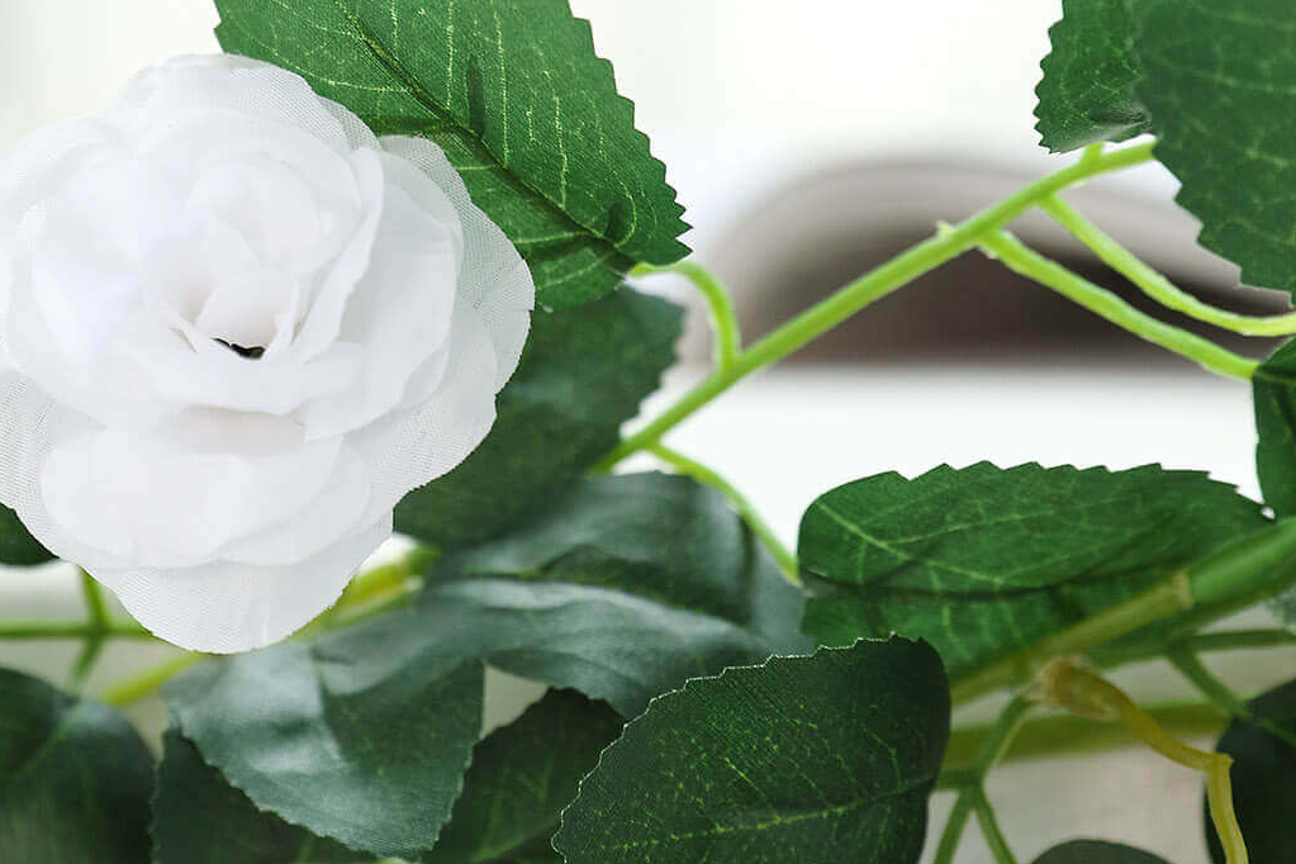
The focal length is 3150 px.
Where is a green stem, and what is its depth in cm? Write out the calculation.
Pixel: (874, 288)
Endpoints: (599, 463), (1147, 146)
Span in the image = √((1147 - 599)² + (463 - 146)²) = 633 px
Real span ≈ 5.7 cm
Distance from the camera = focal length · real span / span in the image = 3150 · 5.7 / 633 = 28.4 cm
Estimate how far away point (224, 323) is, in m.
0.251
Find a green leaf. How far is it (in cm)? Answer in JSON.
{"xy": [437, 44], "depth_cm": 25.8}
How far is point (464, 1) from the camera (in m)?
0.256
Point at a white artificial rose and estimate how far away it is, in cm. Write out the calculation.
Pixel: (228, 342)
Endpoints: (98, 578), (357, 119)
Span in the image = √((357 - 98)² + (578 - 119)²) = 527 px
Real span ≈ 4.2 cm
Distance from the camera = focal length · real span / span in the image = 3150 · 4.2 / 527 = 25.1 cm
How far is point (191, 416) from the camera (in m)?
0.250
